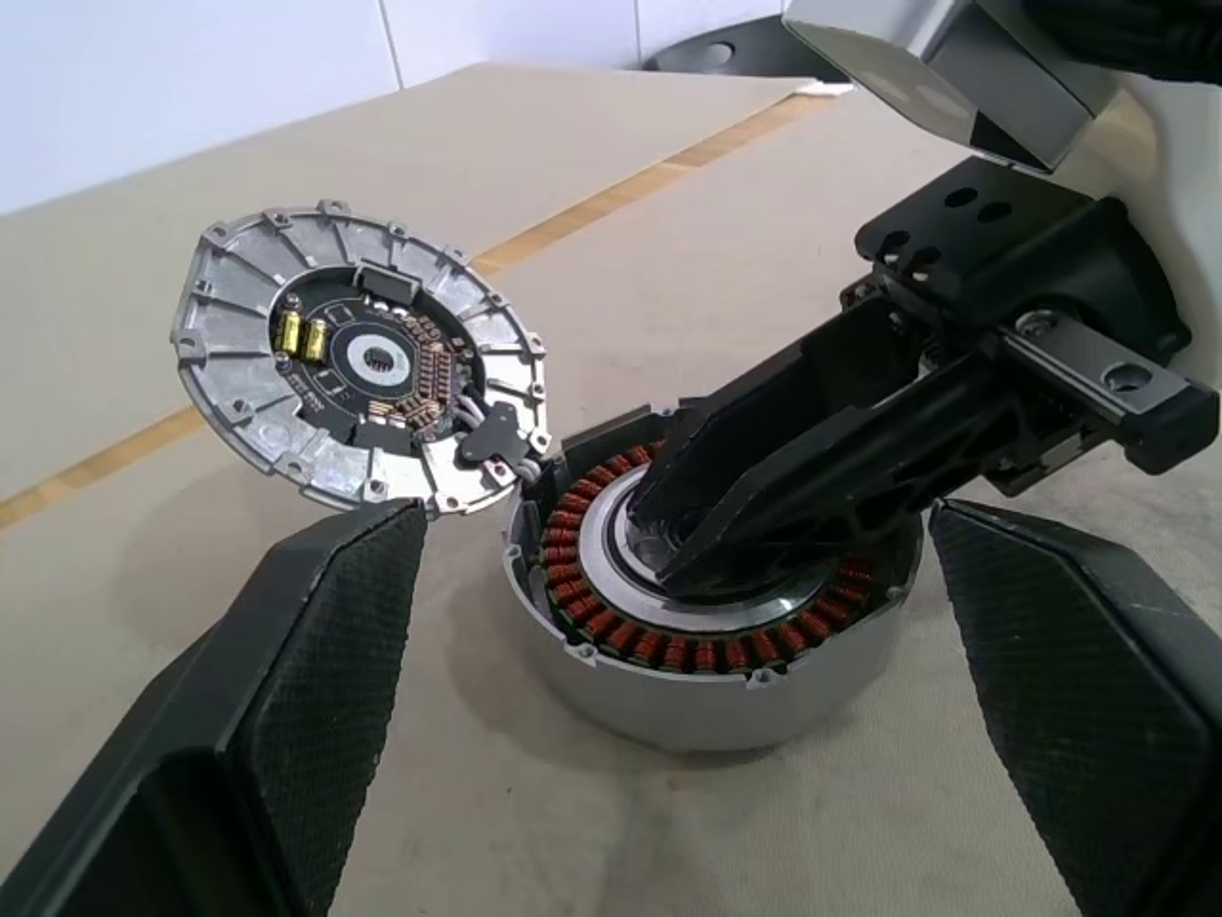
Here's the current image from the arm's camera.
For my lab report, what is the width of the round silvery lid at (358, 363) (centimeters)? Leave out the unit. 9.0
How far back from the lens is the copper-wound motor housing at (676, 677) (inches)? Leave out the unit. 5.3
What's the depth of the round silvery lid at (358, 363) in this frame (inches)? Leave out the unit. 7.2
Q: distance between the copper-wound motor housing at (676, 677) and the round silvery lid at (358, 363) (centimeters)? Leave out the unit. 10.8
